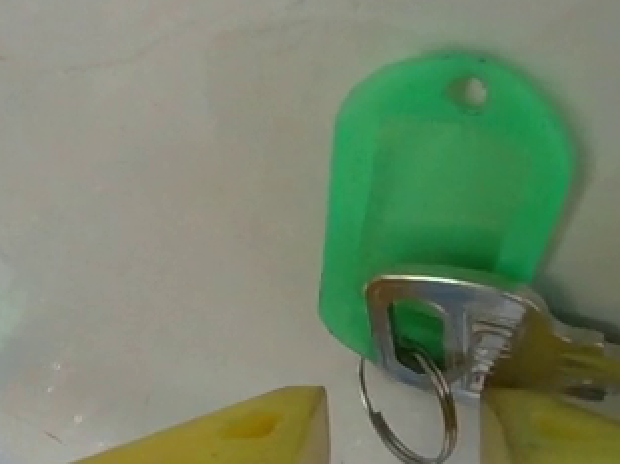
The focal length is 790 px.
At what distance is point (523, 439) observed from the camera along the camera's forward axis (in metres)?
0.08

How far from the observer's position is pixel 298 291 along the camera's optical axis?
0.10 meters

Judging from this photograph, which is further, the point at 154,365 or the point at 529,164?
the point at 154,365

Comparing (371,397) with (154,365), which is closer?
(371,397)

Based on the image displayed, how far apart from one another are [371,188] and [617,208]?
0.95 inches

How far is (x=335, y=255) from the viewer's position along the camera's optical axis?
0.297ft

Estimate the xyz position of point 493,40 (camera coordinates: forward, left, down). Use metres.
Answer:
(0.062, -0.015, -0.016)

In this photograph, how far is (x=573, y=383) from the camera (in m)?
0.09

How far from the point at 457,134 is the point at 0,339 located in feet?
0.38

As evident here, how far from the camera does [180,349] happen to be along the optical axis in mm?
127

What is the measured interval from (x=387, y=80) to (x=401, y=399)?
5.2 cm

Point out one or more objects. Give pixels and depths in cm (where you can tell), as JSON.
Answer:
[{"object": "green key", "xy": [445, 196], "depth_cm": 7.5}, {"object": "small wire split ring", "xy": [409, 409]}]

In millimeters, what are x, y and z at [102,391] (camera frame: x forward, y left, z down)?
(153, 38, 29)

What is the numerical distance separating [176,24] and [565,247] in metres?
0.04

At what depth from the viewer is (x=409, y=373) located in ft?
0.31

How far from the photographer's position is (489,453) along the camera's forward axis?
0.302 feet

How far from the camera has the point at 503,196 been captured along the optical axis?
72 mm

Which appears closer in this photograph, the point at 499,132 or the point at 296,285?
the point at 499,132
